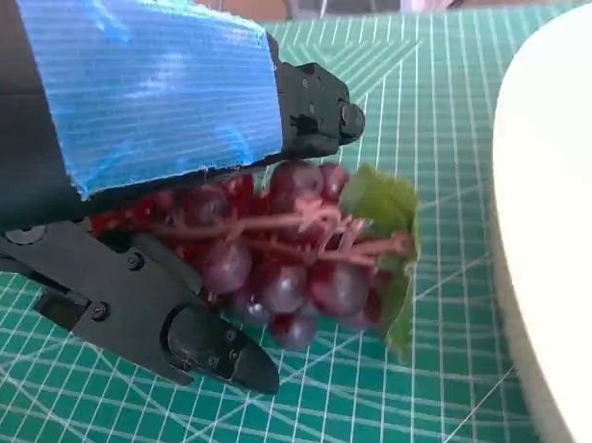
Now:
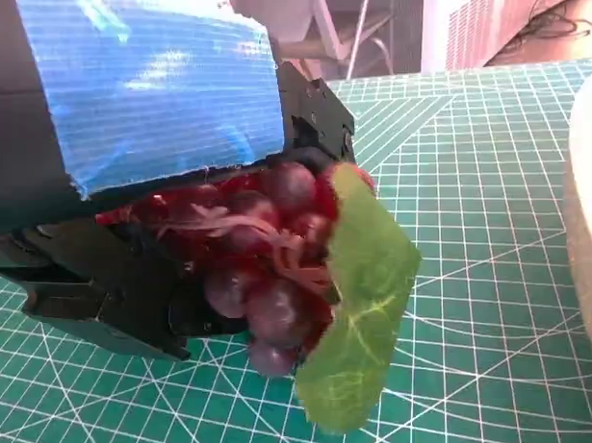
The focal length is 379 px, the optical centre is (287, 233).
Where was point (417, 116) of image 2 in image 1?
[387, 68]
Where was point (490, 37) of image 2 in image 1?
out of view
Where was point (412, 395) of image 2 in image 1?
hidden
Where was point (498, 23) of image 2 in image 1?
out of view
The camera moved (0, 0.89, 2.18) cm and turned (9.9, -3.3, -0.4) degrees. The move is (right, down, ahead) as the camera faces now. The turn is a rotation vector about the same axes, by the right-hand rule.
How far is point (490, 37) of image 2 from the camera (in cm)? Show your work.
In image 1: out of view, so can't triangulate
Depth by eye ≈ 175.6 cm
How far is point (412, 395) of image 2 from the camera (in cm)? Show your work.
In image 1: hidden, so can't triangulate
Depth by eye ≈ 11.4 cm
